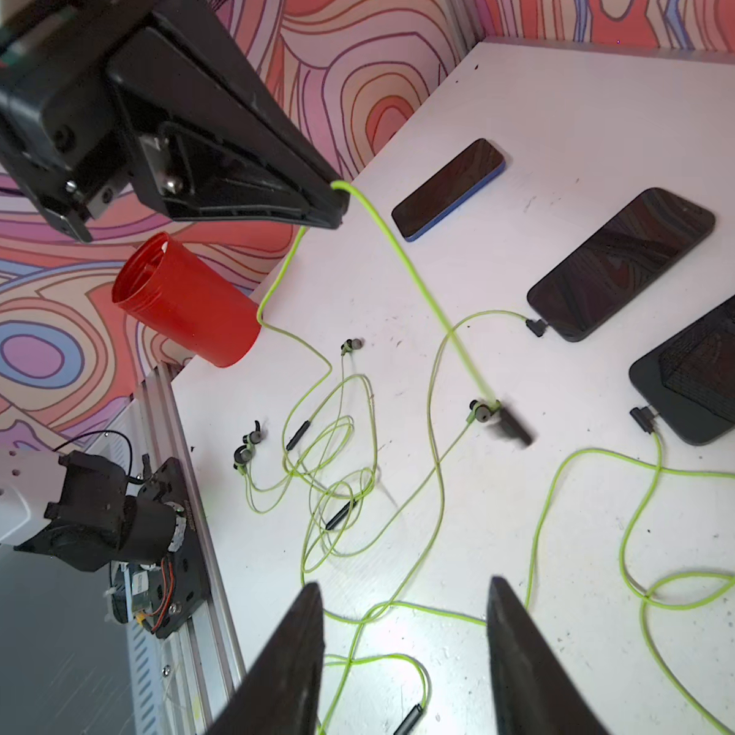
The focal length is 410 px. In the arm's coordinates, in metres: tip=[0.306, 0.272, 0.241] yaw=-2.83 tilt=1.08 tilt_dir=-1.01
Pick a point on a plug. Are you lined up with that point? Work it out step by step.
Plug: pixel (511, 424)
Going straight down, the gripper lands at: (558, 632)
Gap right in the picture ≈ -0.013 m
Gap up in the picture ≈ 0.143 m
Picture right, in the arm's axes = (cos(yaw), sin(yaw)) = (cos(-2.83), sin(-2.83)) = (-0.952, -0.307)
Picture up, in the arm's axes = (-sin(yaw), cos(yaw)) = (0.307, -0.952)
Move = gap right × picture right + gap up × picture up = -0.013 × (-0.952, -0.307) + 0.143 × (0.307, -0.952) = (0.056, -0.132) m
Goal = tip + move = (0.306, 0.272) + (0.056, -0.132) = (0.362, 0.140) m
Distance to move = √(0.056² + (-0.132)²) = 0.143 m
Lined up (within 0.02 m)? 0.143 ≥ 0.02, so no
